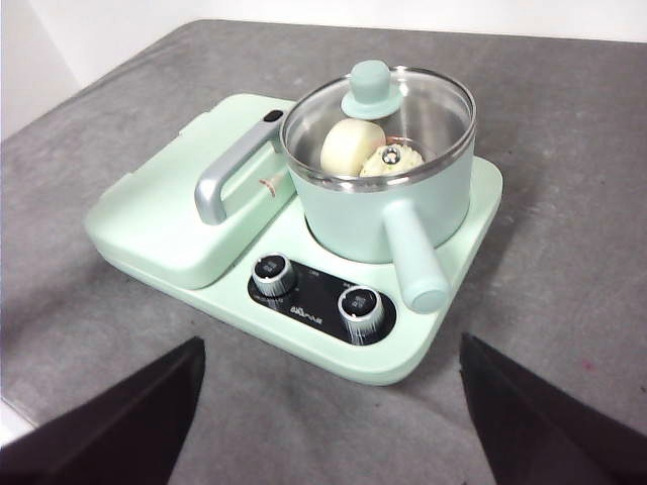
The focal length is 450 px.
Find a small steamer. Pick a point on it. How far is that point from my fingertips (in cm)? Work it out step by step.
Where the fingertips would meet: pixel (335, 350), depth ≈ 12.3 cm
Small steamer: pixel (389, 207), depth ≈ 33.2 cm
Forward = object depth - fingertip depth = 33.2 - 12.3 = 20.9 cm
Right of the fingertips ≈ 4.1 cm
Down from the fingertips ≈ -5.4 cm
Distance = sqrt(forward^2 + right^2 + down^2) = sqrt(20.9^2 + 4.1^2 + (-5.4)^2) = 22.0 cm
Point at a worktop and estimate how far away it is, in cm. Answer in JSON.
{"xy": [566, 202], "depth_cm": 46.2}
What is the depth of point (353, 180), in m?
0.324
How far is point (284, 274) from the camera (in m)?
0.368
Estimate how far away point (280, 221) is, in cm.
43.8
